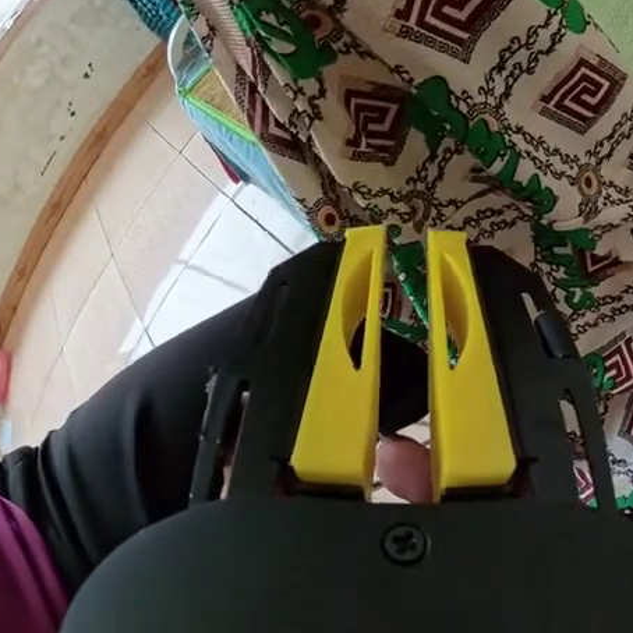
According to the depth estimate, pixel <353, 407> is 7.3 cm from the camera.
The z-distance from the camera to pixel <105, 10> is 200.8 cm.
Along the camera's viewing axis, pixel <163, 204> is 211.0 cm out.
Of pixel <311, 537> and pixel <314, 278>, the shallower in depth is pixel <311, 537>.
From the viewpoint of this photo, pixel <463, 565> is 4.6 cm away.
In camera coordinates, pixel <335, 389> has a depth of 7.6 cm.
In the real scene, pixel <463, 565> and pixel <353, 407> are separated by 3.4 cm, point to point.
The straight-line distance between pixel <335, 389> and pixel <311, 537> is 3.0 cm.
